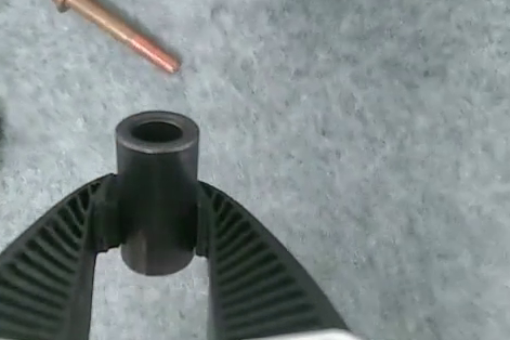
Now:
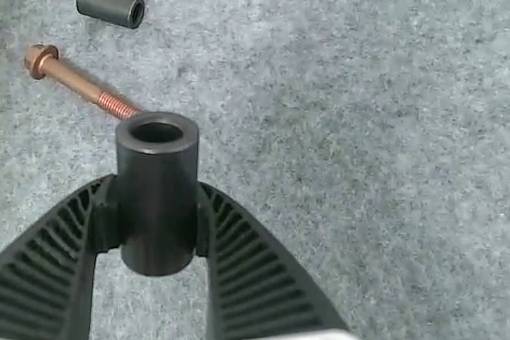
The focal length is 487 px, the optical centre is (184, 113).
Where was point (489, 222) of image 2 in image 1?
[487, 182]
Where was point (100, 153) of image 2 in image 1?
[132, 94]
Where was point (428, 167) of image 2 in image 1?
[444, 129]
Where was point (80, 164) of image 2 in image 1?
[114, 104]
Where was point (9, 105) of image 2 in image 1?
[35, 38]
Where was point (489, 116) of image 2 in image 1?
out of view
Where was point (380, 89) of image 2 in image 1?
[413, 46]
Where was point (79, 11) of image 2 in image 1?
out of view
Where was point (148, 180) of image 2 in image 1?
moved
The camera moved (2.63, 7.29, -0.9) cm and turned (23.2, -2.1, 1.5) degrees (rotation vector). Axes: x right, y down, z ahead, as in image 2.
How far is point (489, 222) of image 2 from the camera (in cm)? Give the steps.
In image 1: (487, 182)
Lens distortion: small
Corrected for the turn = (487, 182) rotated by (-23.2, 2.1, -1.5) degrees = (568, 403)
Parallax in y = 403 - 222 = 181 px
Pixels from centre = 403 - 113 = 290 px
Depth = (focal length * move down - pixels from centre * move ahead) / parallax = (487 * 7.29 - 290 * (-0.9)) / 181 = (3550.23 - (-261)) / 181 = 3811.23 / 181 = 21.1 cm
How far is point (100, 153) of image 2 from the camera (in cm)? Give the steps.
In image 1: (132, 94)
Lens distortion: small
Corrected for the turn = (132, 94) rotated by (-23.2, 2.1, -1.5) degrees = (149, 301)
Parallax in y = 301 - 153 = 148 px
Pixels from centre = 301 - 113 = 188 px
Depth = (focal length * move down - pixels from centre * move ahead) / parallax = (487 * 7.29 - 188 * (-0.9)) / 148 = (3550.23 - (-169.2)) / 148 = 3719.43 / 148 = 25.1 cm
